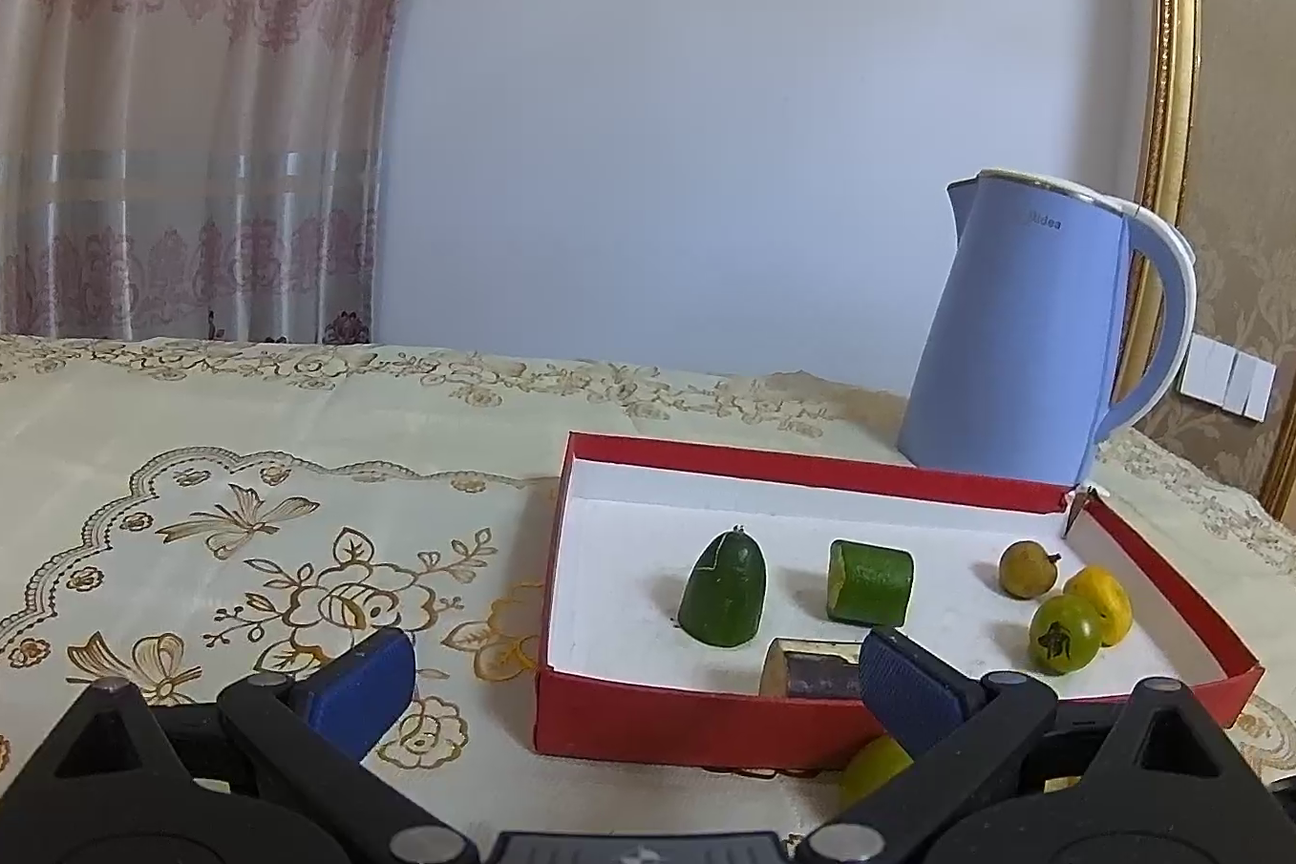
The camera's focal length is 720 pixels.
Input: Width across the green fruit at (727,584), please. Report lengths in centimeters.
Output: 3.0cm.
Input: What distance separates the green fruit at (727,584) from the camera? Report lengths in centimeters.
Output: 25.9cm.
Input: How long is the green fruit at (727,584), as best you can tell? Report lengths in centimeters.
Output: 4.5cm.
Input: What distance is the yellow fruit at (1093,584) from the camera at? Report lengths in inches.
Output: 11.6in.
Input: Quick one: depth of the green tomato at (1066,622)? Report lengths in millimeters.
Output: 260mm.
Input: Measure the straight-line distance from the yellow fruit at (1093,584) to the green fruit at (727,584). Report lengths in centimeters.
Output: 19.3cm.
